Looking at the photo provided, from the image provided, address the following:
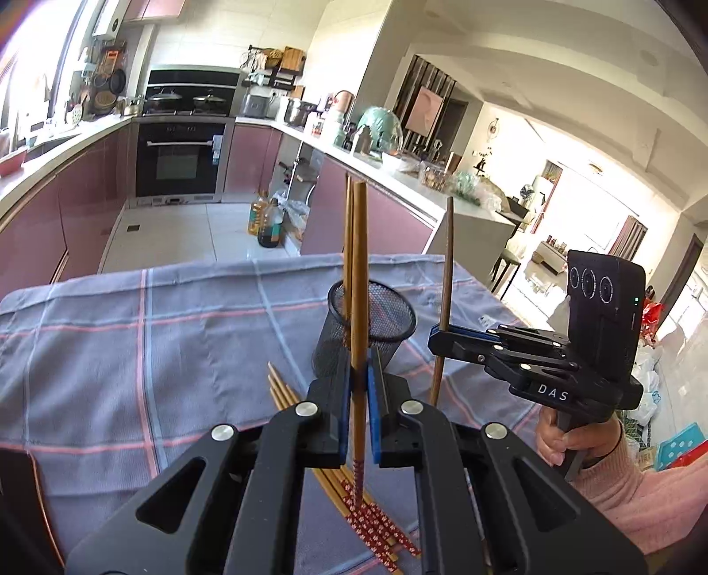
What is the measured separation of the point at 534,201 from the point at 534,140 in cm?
151.0

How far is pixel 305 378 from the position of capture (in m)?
0.28

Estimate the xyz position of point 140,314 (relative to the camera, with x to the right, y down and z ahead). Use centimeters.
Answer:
(-26.1, 3.4, 25.2)

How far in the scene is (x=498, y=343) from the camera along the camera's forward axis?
17.5cm

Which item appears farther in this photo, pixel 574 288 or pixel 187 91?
pixel 187 91

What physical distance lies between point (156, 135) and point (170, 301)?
212.4 cm

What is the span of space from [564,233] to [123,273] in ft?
20.76

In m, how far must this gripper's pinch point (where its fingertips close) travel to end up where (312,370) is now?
0.18

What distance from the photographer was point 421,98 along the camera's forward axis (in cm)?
302.8

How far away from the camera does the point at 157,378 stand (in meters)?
0.20

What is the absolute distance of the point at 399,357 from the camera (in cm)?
34.7

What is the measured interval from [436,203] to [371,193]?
317 mm

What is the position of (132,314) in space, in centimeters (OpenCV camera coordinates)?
(-27.0, 3.5, 24.6)

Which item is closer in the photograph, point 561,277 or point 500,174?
point 561,277

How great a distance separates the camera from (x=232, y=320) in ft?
1.00

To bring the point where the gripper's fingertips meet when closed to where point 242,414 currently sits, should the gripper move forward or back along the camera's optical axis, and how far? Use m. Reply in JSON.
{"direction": "forward", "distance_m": 0.088}

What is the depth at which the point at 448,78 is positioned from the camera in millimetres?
3025

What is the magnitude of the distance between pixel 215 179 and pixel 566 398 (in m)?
2.51

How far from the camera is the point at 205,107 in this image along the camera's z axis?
163.5 cm

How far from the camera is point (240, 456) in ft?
0.20

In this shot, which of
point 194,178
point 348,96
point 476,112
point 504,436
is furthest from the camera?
point 476,112

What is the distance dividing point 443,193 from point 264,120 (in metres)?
1.75

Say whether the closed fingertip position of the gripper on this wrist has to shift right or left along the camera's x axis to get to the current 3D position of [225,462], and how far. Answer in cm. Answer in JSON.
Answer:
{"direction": "left", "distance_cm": 3.3}

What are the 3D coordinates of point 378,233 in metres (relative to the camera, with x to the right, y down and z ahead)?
(0.083, -0.203, 1.045)

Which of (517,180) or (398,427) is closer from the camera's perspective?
(398,427)

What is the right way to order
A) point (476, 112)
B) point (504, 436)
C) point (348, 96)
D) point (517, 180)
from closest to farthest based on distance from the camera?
point (504, 436)
point (348, 96)
point (476, 112)
point (517, 180)

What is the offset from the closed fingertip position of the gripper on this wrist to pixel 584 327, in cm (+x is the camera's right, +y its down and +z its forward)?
(18.0, -0.2, 2.7)
